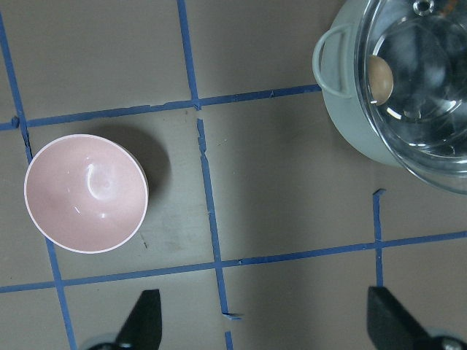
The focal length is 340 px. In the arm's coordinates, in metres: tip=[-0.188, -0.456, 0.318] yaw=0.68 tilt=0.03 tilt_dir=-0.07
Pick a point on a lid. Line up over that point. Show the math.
Lid: pixel (417, 36)
Where the gripper would land: (240, 186)
Offset right in the picture ~ 0.220 m
Offset up in the picture ~ 0.188 m
Picture right, in the arm's axes = (cos(yaw), sin(yaw)) = (cos(0.68), sin(0.68)) = (0.778, 0.629)
Picture up, in the arm's axes = (-sin(yaw), cos(yaw)) = (-0.629, 0.778)
Move = offset right * picture right + offset up * picture up = 0.220 * (0.778, 0.629) + 0.188 * (-0.629, 0.778) = (0.053, 0.285) m
Target = tip + move = (-0.188, -0.456) + (0.053, 0.285) = (-0.135, -0.171) m
Length of the move = sqrt(0.053**2 + 0.285**2) = 0.290 m
Lined up to begin with (within 0.02 m)? 0.290 >= 0.02, so no
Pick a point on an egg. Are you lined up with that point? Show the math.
Egg: pixel (380, 73)
Where the gripper would land: (240, 186)
Offset right in the picture ~ 0.159 m
Offset up in the picture ~ 0.139 m
Picture right, in the arm's axes = (cos(yaw), sin(yaw)) = (cos(0.68), sin(0.68)) = (0.778, 0.629)
Picture up, in the arm's axes = (-sin(yaw), cos(yaw)) = (-0.629, 0.778)
Move = offset right * picture right + offset up * picture up = 0.159 * (0.778, 0.629) + 0.139 * (-0.629, 0.778) = (0.036, 0.208) m
Target = tip + move = (-0.188, -0.456) + (0.036, 0.208) = (-0.152, -0.248) m
Length of the move = sqrt(0.036**2 + 0.208**2) = 0.211 m
Lined up (within 0.02 m)? 0.211 >= 0.02, so no
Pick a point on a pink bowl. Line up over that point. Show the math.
Pink bowl: pixel (86, 193)
Where the gripper would land: (240, 186)
Offset right in the picture ~ -0.213 m
Offset up in the picture ~ -0.003 m
Picture right, in the arm's axes = (cos(yaw), sin(yaw)) = (cos(0.68), sin(0.68)) = (0.778, 0.629)
Picture up, in the arm's axes = (-sin(yaw), cos(yaw)) = (-0.629, 0.778)
Move = offset right * picture right + offset up * picture up = -0.213 * (0.778, 0.629) + (-0.003) * (-0.629, 0.778) = (-0.164, -0.136) m
Target = tip + move = (-0.188, -0.456) + (-0.164, -0.136) = (-0.352, -0.592) m
Length of the move = sqrt((-0.164)**2 + (-0.136)**2) = 0.213 m
Lined up to begin with (within 0.02 m)? 0.213 >= 0.02, so no
